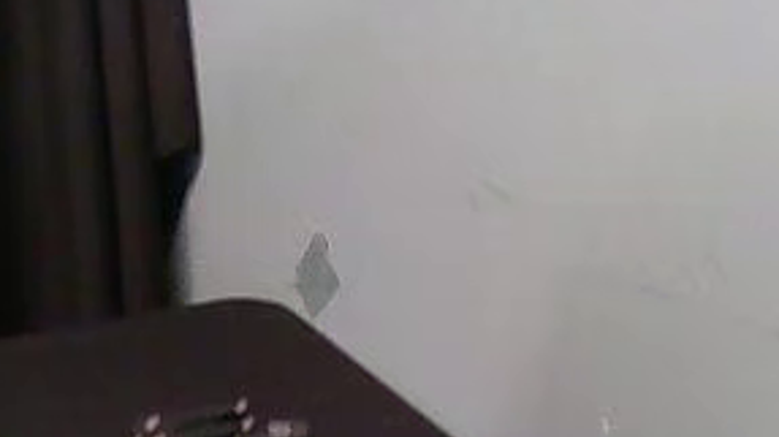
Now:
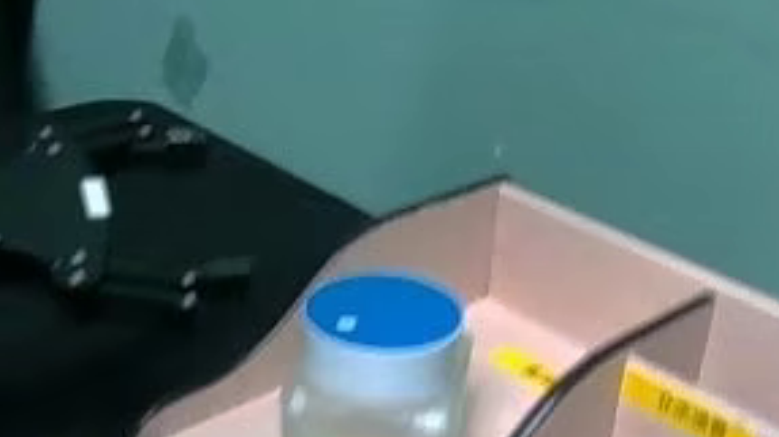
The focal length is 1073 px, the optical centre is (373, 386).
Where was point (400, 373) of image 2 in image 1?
out of view
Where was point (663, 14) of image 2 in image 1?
out of view
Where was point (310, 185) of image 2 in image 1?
[421, 418]
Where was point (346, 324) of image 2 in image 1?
out of view
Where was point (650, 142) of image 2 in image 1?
out of view
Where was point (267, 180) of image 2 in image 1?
[380, 408]
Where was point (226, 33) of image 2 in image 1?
[357, 259]
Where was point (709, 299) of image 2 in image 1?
out of view
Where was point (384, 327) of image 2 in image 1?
out of view
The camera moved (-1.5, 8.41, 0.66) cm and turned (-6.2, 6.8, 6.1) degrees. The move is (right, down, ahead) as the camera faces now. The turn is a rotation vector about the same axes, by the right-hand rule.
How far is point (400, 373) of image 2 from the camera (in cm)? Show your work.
Match in image 1: out of view, so can't triangulate
Depth by eye ≈ 33.4 cm
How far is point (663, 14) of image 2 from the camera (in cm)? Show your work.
Match in image 1: out of view, so can't triangulate
Depth by eye ≈ 52.3 cm
